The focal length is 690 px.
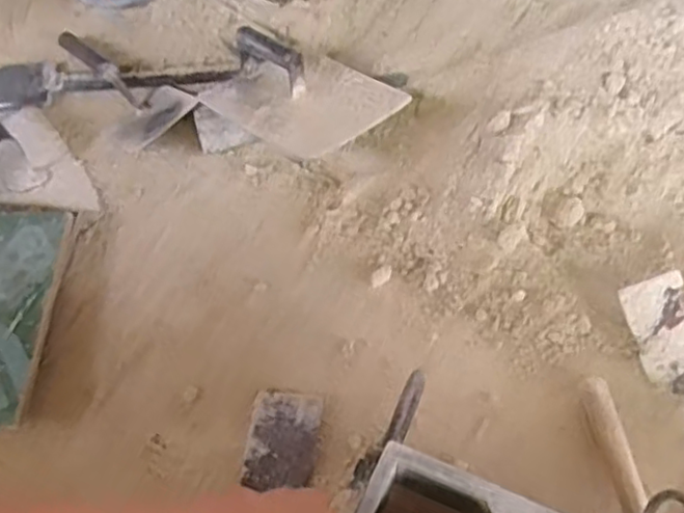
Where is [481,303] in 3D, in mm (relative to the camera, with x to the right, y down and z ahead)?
(149, 51, 747)

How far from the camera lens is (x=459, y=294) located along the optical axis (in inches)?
29.67

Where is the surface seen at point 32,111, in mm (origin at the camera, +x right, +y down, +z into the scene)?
(-413, -193, 925)

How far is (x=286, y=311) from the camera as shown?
75.6cm

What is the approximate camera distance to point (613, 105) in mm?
791

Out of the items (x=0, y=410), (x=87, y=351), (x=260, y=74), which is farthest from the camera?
(x=260, y=74)

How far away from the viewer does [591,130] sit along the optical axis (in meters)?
0.80

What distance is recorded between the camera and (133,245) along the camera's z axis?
81.5 cm

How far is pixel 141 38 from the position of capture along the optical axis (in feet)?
3.31

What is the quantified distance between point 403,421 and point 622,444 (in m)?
0.21

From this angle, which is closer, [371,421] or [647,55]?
[371,421]

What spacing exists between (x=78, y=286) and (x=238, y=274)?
0.19 meters

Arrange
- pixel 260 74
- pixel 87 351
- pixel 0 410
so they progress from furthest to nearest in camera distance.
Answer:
pixel 260 74 → pixel 87 351 → pixel 0 410

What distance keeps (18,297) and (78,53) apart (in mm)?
397

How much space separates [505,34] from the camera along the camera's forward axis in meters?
0.89

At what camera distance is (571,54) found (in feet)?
2.68

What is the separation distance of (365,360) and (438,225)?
0.17 metres

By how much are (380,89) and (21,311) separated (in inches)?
18.33

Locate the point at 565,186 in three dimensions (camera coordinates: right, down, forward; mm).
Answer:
(256, -80, 803)

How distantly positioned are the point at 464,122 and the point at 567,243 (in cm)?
18.6

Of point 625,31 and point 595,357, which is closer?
point 595,357

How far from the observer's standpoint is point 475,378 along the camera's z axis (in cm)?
71.0

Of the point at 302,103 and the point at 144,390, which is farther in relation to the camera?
the point at 302,103
